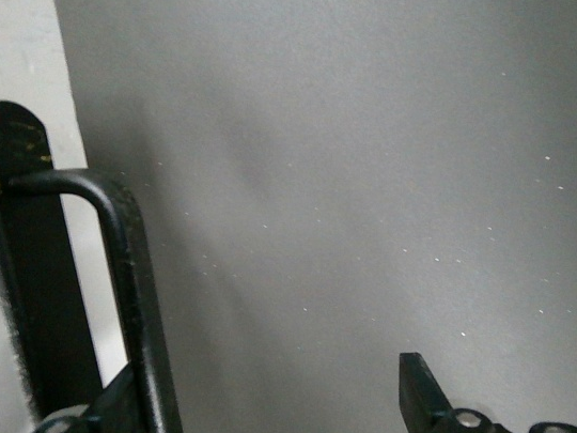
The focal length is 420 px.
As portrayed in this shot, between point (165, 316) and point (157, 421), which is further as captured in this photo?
point (165, 316)

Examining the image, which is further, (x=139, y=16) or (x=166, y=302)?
(x=166, y=302)

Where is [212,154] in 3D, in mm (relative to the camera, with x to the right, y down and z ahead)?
(-51, -41, 280)

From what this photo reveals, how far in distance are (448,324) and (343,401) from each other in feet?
0.32

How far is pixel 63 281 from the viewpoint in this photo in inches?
5.99

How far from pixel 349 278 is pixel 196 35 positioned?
0.19 m

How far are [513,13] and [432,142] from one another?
0.09m

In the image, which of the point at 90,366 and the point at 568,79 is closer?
the point at 90,366

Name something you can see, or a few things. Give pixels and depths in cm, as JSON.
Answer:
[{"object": "handle bar", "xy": [134, 318], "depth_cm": 12.6}]

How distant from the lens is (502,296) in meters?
0.28

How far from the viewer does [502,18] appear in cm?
25.4

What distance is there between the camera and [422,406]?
0.386ft

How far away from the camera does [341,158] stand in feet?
0.90

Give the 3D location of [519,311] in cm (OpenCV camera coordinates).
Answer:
(16.6, 6.8, 28.6)

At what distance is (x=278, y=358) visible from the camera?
0.998 feet

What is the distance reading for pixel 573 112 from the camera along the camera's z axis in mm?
261

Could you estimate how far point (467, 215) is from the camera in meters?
0.28

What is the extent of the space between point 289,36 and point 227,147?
0.08 m
